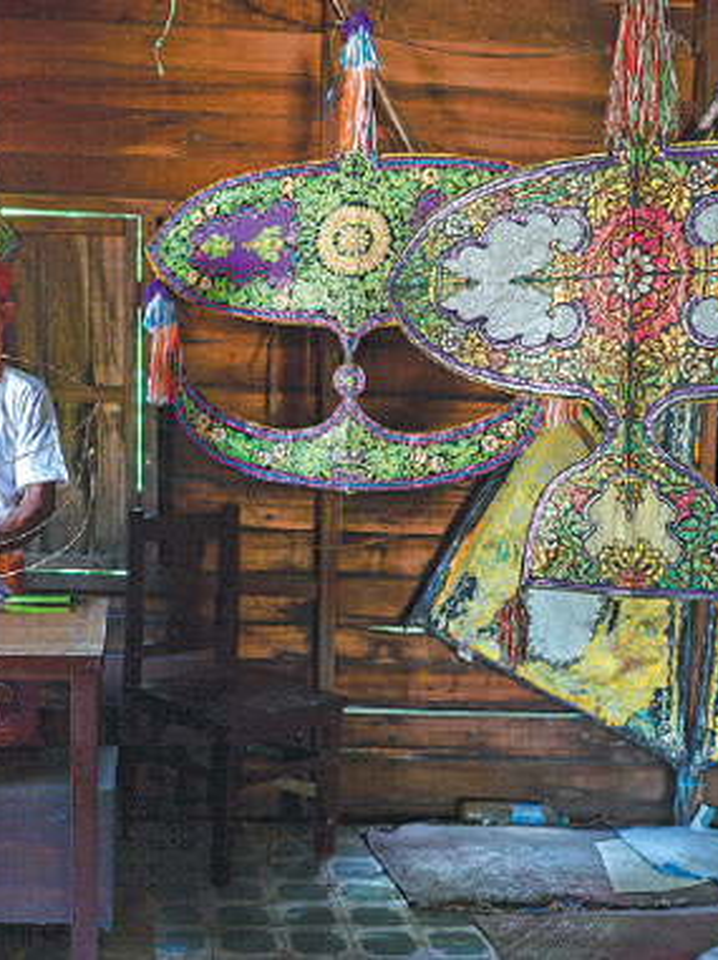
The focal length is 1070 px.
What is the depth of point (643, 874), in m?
3.42
